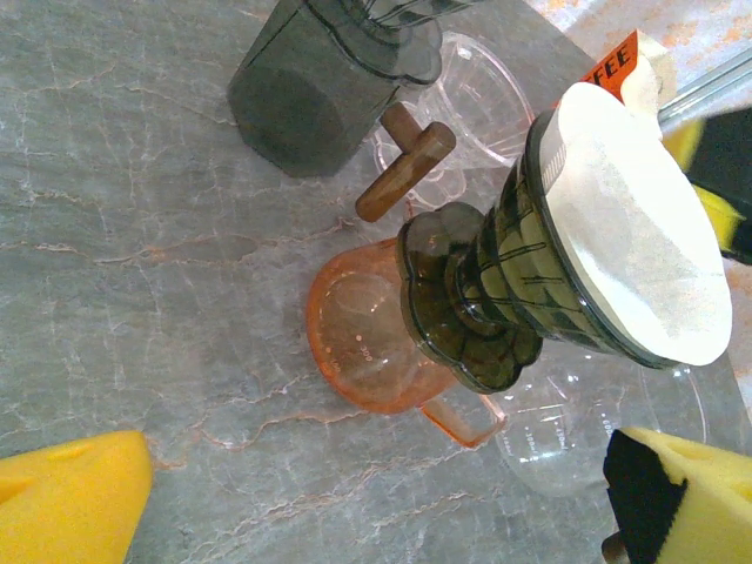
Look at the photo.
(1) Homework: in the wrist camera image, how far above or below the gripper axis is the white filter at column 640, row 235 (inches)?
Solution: A correction of 0.9 inches up.
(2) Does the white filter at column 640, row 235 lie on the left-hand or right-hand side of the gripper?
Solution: Right!
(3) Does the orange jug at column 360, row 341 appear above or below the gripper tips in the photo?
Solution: The orange jug at column 360, row 341 appears above the gripper tips in the photo.
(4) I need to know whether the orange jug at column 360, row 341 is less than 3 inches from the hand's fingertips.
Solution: No.
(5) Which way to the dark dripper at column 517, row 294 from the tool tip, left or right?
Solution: I'd say right.
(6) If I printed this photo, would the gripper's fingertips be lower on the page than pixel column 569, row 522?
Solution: No.
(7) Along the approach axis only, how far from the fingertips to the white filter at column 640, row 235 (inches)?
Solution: Still 2.7 inches.
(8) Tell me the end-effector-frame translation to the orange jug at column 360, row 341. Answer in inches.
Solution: Shift 0.4 inches left, 3.2 inches down and 6.5 inches forward.
